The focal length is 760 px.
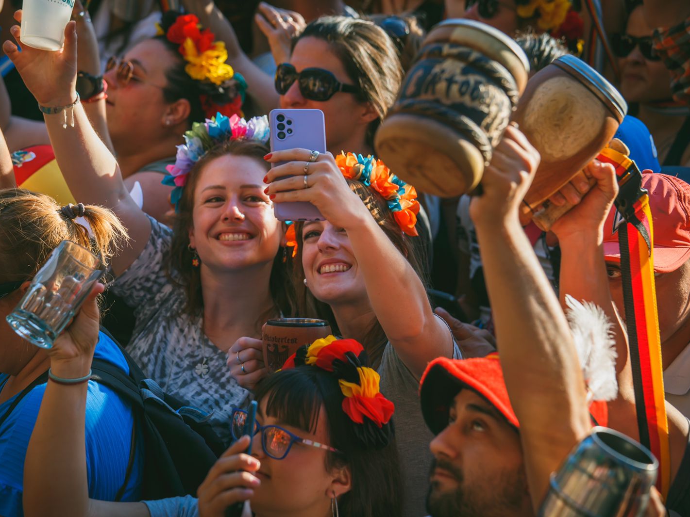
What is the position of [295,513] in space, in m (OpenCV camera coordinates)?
(-0.14, 0.72, 2.15)

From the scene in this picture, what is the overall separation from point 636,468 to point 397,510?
1.21 metres

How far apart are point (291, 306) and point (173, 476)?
1.24 m

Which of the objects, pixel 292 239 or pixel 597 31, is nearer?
pixel 292 239

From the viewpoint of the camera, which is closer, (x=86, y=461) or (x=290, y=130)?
(x=86, y=461)

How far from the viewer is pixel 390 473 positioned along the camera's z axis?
2333 mm

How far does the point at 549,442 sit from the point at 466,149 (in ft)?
2.03

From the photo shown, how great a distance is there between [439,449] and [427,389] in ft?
0.62

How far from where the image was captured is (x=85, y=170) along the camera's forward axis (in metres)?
3.20

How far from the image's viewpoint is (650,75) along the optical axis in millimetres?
4010

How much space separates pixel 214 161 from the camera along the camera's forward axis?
3491 mm

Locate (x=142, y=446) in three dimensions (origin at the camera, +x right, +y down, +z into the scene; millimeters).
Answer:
(-631, 588, 2363)

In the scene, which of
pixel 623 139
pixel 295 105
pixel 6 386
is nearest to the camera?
pixel 6 386

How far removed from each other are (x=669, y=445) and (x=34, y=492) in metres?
1.62

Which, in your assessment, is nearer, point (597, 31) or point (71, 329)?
point (71, 329)

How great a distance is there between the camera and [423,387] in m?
1.93

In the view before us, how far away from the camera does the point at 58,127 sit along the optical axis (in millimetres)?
3116

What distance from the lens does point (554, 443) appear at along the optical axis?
1.51 m

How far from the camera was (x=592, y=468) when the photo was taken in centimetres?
125

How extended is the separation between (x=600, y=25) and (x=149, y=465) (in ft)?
11.1

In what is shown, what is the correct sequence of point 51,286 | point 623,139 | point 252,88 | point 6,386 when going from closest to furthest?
point 51,286 < point 6,386 < point 623,139 < point 252,88

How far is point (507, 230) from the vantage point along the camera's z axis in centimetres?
146

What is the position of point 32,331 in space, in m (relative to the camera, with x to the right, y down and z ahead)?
(-0.77, 0.18, 1.87)
